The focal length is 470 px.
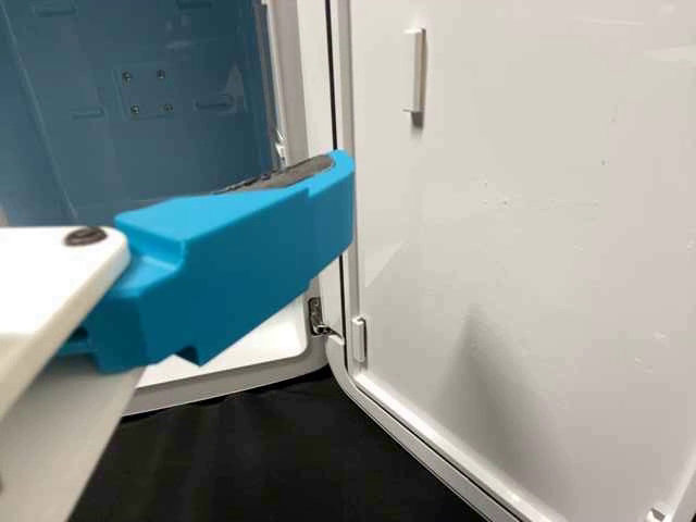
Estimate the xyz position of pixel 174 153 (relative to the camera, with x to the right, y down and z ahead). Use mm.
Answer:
(-171, -109, 480)

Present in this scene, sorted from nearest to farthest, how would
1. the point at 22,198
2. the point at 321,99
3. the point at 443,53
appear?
the point at 443,53
the point at 321,99
the point at 22,198

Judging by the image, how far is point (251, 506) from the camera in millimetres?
302

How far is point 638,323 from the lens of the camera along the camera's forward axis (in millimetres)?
173

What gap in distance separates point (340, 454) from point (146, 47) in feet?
1.26

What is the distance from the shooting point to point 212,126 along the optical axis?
18.78 inches

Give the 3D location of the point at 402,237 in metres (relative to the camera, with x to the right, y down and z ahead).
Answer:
(0.033, -0.013, 0.259)

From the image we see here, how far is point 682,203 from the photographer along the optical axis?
150mm

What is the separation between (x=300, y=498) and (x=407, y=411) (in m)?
0.09

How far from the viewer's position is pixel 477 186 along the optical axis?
0.686 ft

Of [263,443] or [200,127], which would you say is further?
[200,127]

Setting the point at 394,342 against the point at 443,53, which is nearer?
the point at 443,53

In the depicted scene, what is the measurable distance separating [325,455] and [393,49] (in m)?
0.26

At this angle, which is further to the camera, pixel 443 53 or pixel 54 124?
pixel 54 124

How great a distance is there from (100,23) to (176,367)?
303 millimetres

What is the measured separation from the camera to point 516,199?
196 millimetres

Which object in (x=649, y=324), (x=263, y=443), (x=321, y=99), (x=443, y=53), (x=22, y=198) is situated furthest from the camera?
(x=22, y=198)

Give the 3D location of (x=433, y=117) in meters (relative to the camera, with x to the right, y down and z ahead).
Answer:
(0.041, -0.066, 0.216)

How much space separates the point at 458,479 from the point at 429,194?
0.17 m

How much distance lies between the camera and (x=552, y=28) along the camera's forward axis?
164 mm

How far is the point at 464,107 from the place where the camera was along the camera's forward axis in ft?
0.66

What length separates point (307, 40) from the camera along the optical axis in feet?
0.87

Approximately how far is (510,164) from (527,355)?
87 mm
